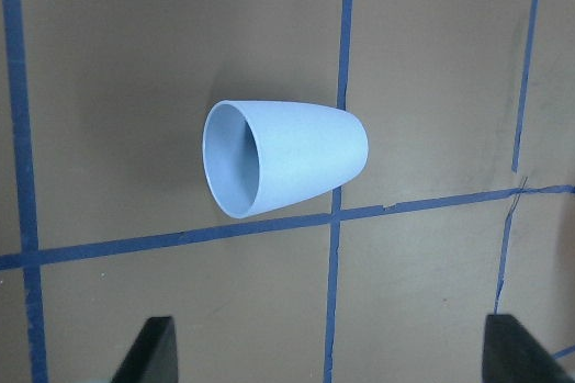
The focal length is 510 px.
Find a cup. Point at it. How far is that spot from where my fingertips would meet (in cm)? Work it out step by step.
Where the fingertips would meet: at (329, 324), depth ≈ 15.9 cm
Cup: at (274, 155), depth ≈ 32.3 cm
Forward = object depth − fingertip depth = 32.3 − 15.9 = 16.4 cm
Right of the fingertips ≈ -2.2 cm
Down from the fingertips ≈ -6.7 cm
Total distance = √(forward² + right² + down²) = √(16.4² + (-2.2)² + (-6.7)²) = 17.9 cm
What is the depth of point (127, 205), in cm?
35.8
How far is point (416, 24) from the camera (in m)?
0.46
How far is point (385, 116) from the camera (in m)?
0.46
